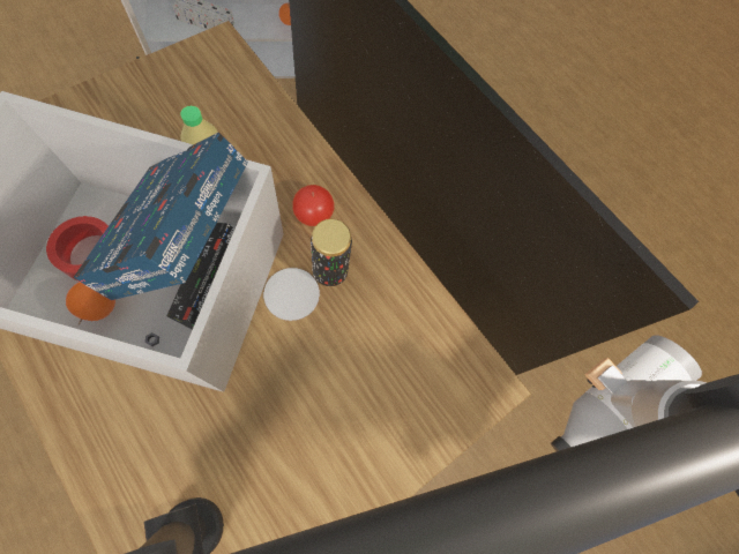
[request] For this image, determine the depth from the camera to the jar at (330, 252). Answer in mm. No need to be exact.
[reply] 687mm
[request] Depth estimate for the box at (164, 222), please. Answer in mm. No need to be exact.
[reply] 525mm
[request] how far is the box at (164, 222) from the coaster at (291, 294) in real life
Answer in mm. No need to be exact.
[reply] 316mm
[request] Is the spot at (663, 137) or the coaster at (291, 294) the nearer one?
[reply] The coaster at (291, 294)
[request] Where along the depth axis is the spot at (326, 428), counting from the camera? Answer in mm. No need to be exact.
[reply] 740mm
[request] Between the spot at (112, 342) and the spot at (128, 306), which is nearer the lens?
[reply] The spot at (112, 342)
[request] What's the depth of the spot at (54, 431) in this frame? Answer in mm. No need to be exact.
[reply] 703mm
